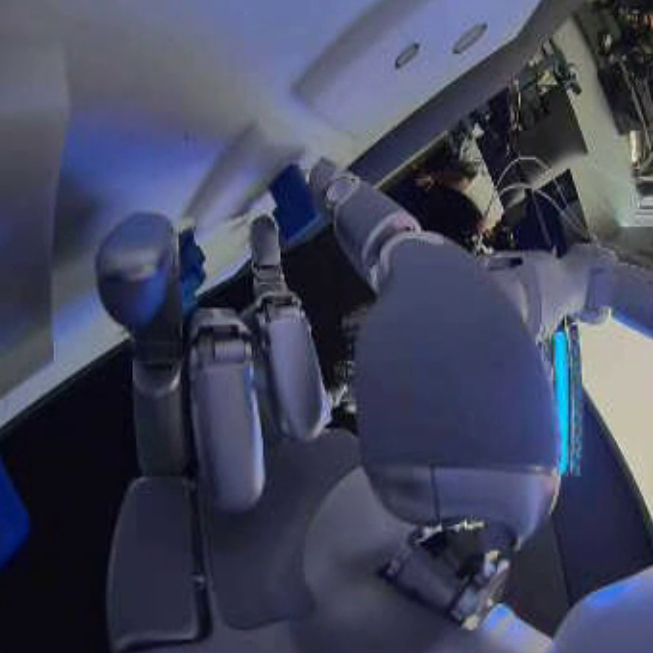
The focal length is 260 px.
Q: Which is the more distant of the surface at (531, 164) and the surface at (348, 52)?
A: The surface at (531, 164)
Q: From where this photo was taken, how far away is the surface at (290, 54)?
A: About 60 millimetres
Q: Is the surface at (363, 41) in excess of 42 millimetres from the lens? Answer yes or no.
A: Yes
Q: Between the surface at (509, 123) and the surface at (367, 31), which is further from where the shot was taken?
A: The surface at (509, 123)
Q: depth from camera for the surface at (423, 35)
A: About 71 millimetres
